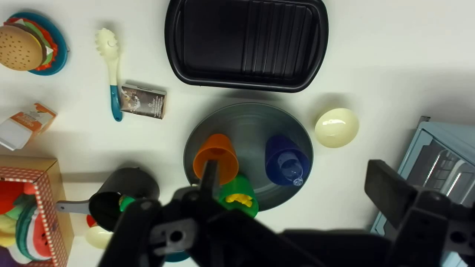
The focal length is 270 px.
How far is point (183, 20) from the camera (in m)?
0.427
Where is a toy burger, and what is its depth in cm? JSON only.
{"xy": [33, 48], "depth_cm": 39.4}
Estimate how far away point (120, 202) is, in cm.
56.4
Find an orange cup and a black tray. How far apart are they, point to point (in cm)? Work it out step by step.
Orange cup: pixel (220, 141), depth ≈ 47.1 cm
Black tray: pixel (245, 43), depth ≈ 44.9 cm
Offset in the image plane ≈ 16.7 cm
Depth offset = 47.1 − 44.9 = 2.2 cm
Distance = √(offset in the image plane² + depth offset²) = √(16.7² + 2.2²) = 16.8 cm
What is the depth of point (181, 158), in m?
0.562
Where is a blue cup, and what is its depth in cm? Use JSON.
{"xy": [281, 145], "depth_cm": 47.7}
